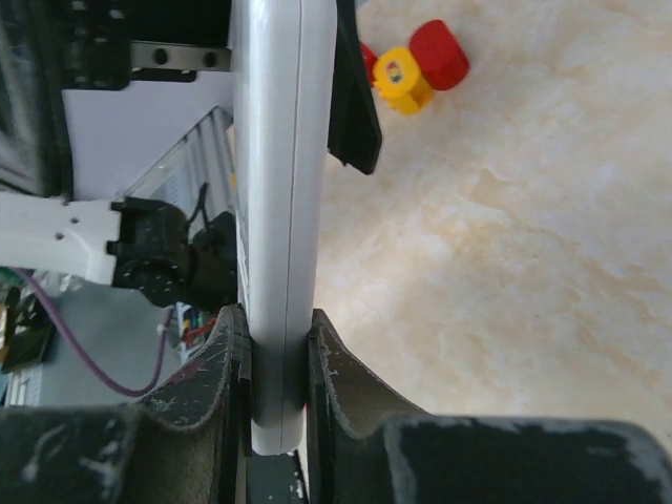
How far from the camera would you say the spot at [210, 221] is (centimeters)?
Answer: Approximately 58.0 cm
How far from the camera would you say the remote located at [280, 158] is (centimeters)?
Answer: Approximately 9.2 cm
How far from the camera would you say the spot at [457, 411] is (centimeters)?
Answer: Approximately 33.0 cm
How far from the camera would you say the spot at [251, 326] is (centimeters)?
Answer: Approximately 11.1 cm
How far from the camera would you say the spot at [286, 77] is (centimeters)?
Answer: Approximately 8.5 cm
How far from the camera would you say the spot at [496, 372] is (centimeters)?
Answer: Approximately 32.5 cm
